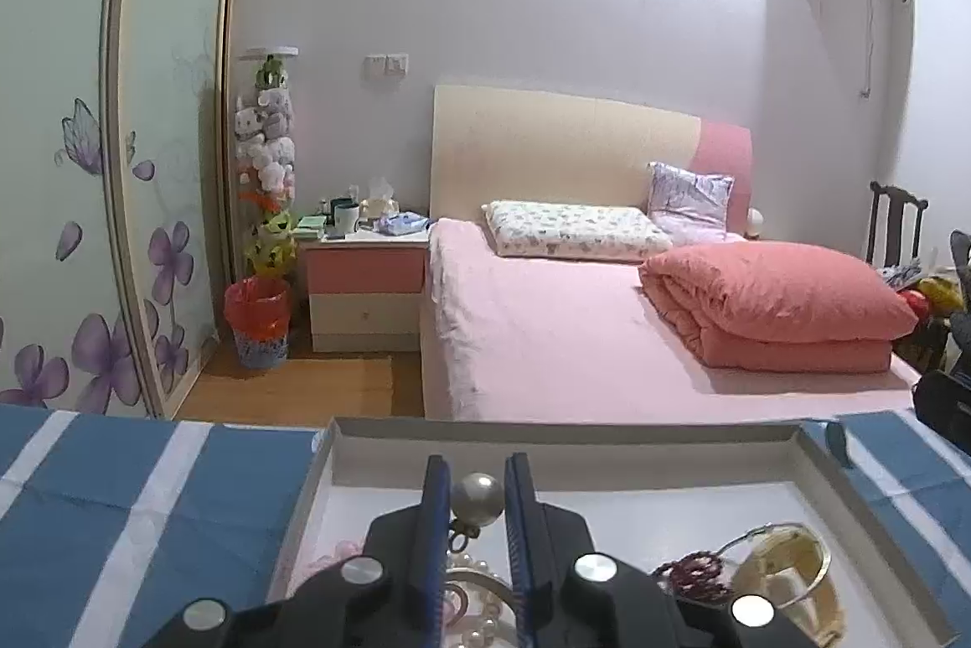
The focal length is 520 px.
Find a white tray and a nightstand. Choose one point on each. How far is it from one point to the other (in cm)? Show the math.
White tray: pixel (658, 493), depth ≈ 30.3 cm
Nightstand: pixel (364, 281), depth ≈ 185.8 cm
Difference across the image ≈ 62.5 cm
Depth difference = 185.8 − 30.3 = 155.5 cm
Distance = √(difference across the image² + depth difference²) = √(62.5² + 155.5²) = 167.6 cm
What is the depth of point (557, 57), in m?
1.90
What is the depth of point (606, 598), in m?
0.07
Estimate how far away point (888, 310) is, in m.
1.05
